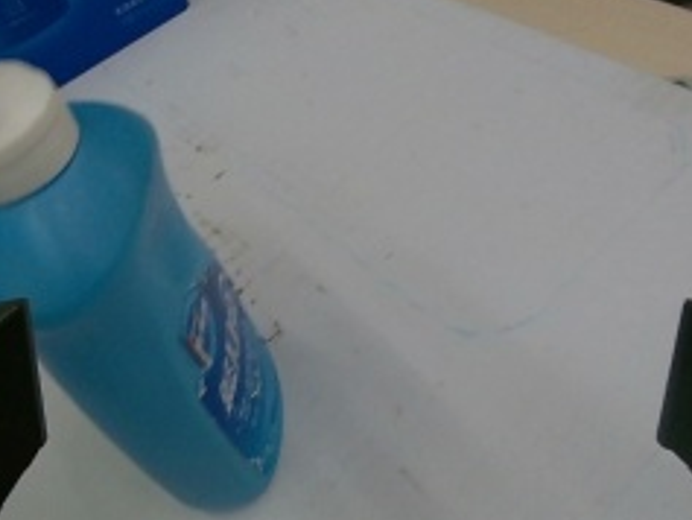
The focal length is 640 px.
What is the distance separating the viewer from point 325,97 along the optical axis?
16.49 inches

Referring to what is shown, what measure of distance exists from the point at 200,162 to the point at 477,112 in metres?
0.17

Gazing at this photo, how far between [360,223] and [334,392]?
101mm

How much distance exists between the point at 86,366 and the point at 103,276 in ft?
0.11

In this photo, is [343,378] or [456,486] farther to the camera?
[343,378]

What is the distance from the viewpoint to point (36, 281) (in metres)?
0.15

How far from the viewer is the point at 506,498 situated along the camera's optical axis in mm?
252

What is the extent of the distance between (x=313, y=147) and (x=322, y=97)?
1.85 inches

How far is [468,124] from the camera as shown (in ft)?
1.25

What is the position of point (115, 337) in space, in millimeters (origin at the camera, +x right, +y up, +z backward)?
(-62, -21, -165)

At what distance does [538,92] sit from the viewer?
39.1cm

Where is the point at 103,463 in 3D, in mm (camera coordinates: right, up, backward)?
(-113, -94, -283)

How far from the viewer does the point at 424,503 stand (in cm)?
25.4

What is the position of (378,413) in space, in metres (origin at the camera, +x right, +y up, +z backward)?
(0.014, -0.068, -0.281)

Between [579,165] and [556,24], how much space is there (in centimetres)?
14.8

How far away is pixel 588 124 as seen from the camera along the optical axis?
0.37m

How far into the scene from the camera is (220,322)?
0.21 meters

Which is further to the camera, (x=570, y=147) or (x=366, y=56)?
(x=366, y=56)

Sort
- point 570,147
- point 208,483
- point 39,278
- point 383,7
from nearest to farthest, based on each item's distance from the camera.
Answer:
point 39,278 < point 208,483 < point 570,147 < point 383,7

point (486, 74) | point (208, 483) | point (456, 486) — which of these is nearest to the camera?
point (208, 483)

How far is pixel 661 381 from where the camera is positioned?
273 millimetres

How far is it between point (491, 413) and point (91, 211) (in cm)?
19.1

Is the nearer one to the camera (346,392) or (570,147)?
(346,392)
